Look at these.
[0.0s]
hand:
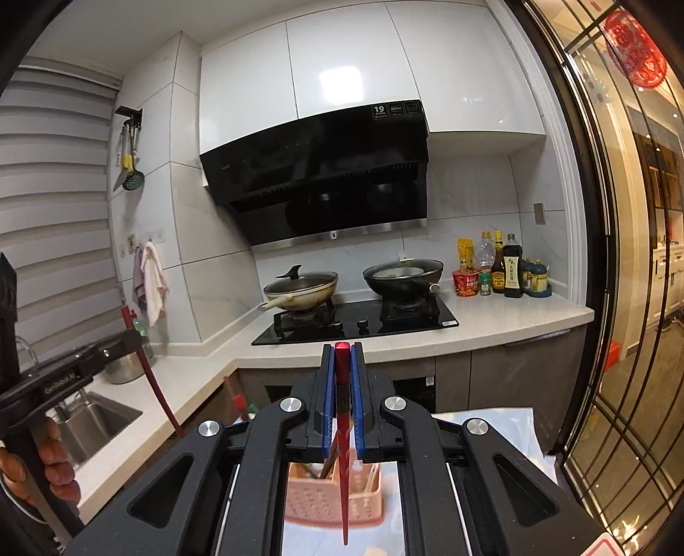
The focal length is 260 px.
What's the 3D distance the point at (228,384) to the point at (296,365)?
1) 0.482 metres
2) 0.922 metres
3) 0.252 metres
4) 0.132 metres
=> 3
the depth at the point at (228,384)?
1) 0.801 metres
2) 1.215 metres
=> 1
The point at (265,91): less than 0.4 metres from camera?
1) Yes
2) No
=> 2
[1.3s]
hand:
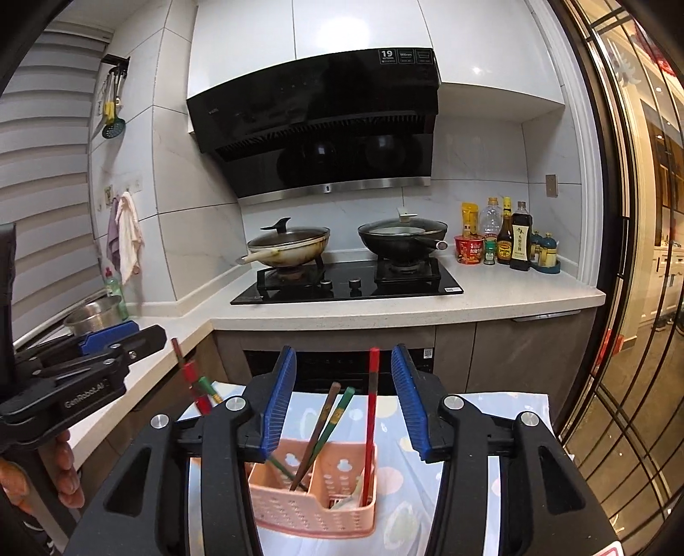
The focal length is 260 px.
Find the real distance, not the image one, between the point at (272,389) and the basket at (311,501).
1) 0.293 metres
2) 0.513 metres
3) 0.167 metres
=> 3
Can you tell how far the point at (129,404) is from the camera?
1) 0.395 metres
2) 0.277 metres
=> 1
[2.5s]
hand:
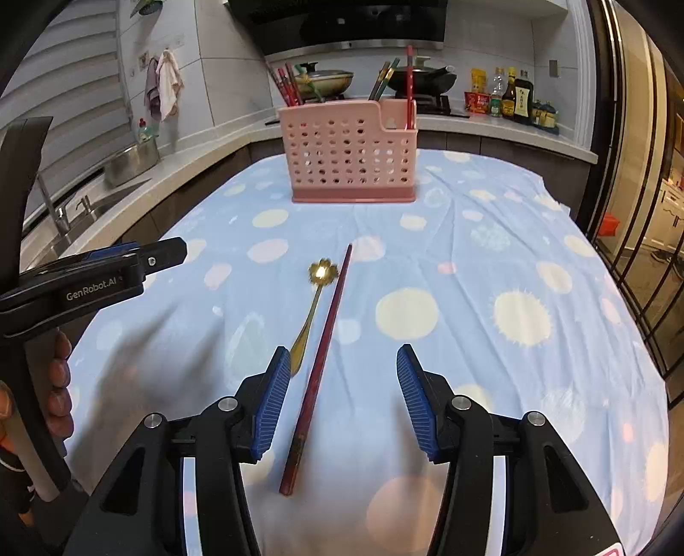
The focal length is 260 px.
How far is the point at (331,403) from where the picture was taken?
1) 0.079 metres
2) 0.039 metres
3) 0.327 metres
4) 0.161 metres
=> 4
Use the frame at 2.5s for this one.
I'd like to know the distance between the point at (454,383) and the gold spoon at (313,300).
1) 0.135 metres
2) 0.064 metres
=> 1
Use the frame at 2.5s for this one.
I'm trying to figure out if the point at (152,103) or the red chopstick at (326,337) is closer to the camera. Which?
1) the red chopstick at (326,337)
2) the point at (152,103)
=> 1
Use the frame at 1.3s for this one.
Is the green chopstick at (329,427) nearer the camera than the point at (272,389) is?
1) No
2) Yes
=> 1
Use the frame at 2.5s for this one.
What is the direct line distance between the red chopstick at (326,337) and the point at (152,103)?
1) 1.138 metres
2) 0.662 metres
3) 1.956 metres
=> 1
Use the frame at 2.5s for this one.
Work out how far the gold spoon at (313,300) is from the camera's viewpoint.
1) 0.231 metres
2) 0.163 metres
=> 1
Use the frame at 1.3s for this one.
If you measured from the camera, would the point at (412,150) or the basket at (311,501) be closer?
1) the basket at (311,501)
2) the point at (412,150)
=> 1
